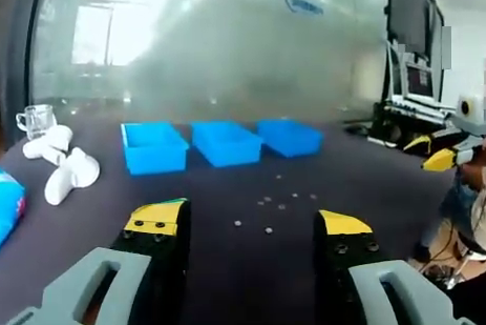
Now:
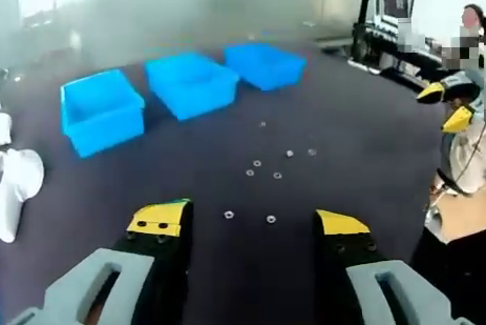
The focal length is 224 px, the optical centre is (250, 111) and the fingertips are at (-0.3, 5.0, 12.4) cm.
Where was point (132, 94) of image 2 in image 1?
[179, 139]
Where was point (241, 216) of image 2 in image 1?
[249, 229]
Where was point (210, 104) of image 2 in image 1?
[240, 159]
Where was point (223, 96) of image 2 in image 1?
[250, 154]
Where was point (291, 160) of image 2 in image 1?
[296, 199]
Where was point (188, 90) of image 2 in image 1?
[223, 145]
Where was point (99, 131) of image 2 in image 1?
[149, 158]
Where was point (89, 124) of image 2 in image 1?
[143, 151]
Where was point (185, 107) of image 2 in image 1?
[219, 158]
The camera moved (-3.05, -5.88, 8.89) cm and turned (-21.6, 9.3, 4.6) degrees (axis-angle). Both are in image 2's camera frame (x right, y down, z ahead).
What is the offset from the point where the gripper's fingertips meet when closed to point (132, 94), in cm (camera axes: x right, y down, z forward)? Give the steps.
In image 1: (179, 139)
Lens distortion: too large to triangulate
Depth ≈ 29.9 cm
Right of the camera ≈ -17.6 cm
Down from the camera ≈ -2.6 cm
From the fingertips = (right, down, depth) − fingertips = (-17.6, -2.6, 29.9) − (-0.3, 5.0, 12.4) = (-17.3, -7.6, 17.5) cm
Would the fingertips close on that exact spot? no
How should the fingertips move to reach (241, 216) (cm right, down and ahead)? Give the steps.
In image 1: (249, 229)
Lens distortion: noticeable, but triangulation still works here
With the camera's turn undone = (249, 229) rotated by (21.6, -9.3, -4.6) degrees = (219, 137)
Parallax in y = 137 − 216 = -79 px
Pixels from centre = 137 − 111 = 26 px
Depth = (focal length × move down − pixels from centre × move ahead) ÷ parallax = (224 × (-5.88) − 26 × 8.89) ÷ (-79) = (-1317.12 − 231.14) ÷ (-79) = -1548.26 ÷ (-79) = 19.6 cm
Right of the camera ≈ -0.9 cm
Down from the camera ≈ 10.0 cm
From the fingertips = (right, down, depth) − fingertips = (-0.9, 10.0, 19.6) − (-0.3, 5.0, 12.4) = (-0.6, 5.0, 7.2) cm
Would the fingertips close on that exact spot? no
